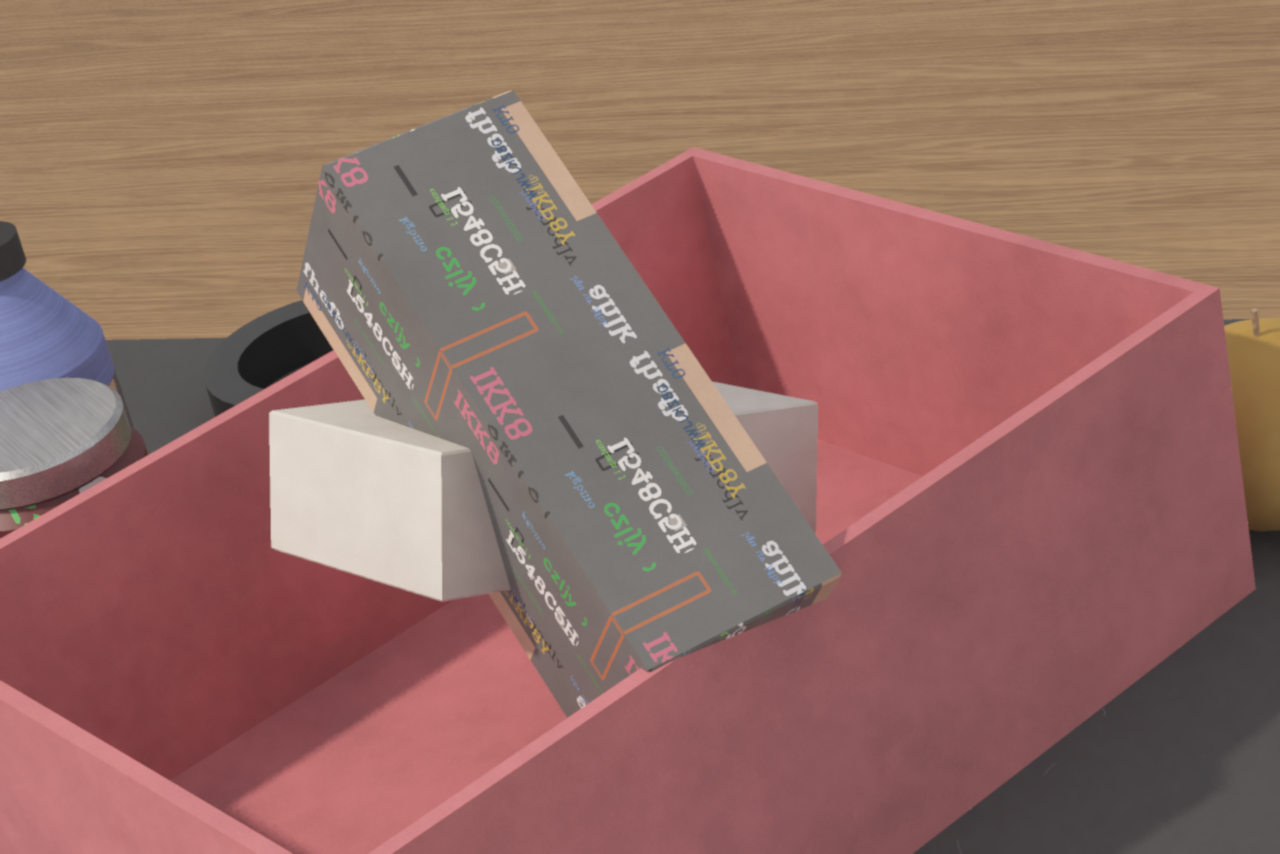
The depth gap between the box located at <554, 399> and the farther point <386, 715> is nineteen centimetres.
By my estimate, point <563, 552> is ninety-one centimetres from the camera.
From the lens, point <1225, 774> is about ninety-nine centimetres away.
As the crow flies, point <563, 552> to the box located at <554, 399> is five centimetres.
Of point <1143, 14> and point <79, 715>, the shallower in depth is point <79, 715>.
From the lens, point <366, 708> is about one hundred twelve centimetres away.
